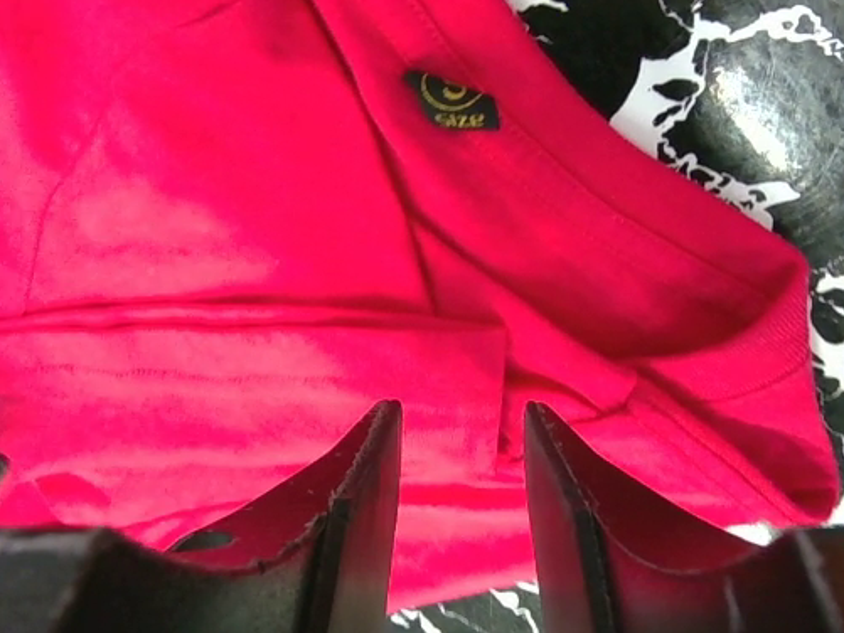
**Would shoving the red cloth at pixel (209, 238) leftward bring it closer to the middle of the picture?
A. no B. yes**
A

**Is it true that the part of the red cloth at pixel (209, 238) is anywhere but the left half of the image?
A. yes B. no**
B

